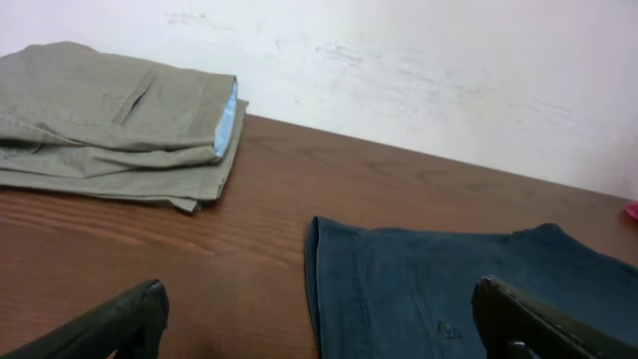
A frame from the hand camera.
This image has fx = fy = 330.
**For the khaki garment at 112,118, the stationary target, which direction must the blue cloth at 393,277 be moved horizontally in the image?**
Left

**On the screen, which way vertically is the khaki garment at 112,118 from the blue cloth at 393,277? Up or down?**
Up

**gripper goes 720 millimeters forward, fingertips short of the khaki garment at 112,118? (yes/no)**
No

